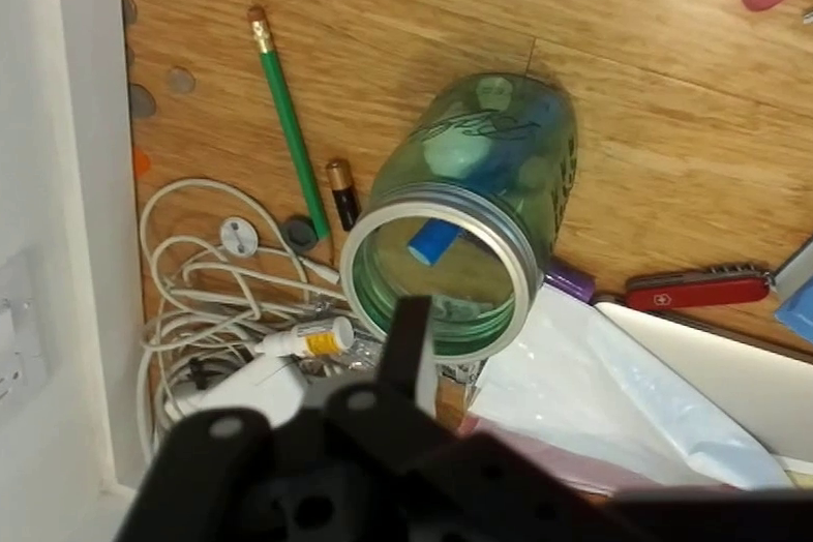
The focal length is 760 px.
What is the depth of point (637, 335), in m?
0.507
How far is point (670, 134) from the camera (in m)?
0.446
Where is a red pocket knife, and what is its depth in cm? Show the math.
Location: (701, 289)
Edge pixels: (621, 295), (773, 279)
Apparent span = √((773 − 621)² + (295 − 279)²) = 153 px
Actual span ≈ 9.3 cm
Depth = focal length × actual span ÷ apparent span = 760 × 9.3 ÷ 153 = 46.2 cm
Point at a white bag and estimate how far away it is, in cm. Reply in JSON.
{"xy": [613, 382], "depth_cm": 51.4}
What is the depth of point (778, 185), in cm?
44.9
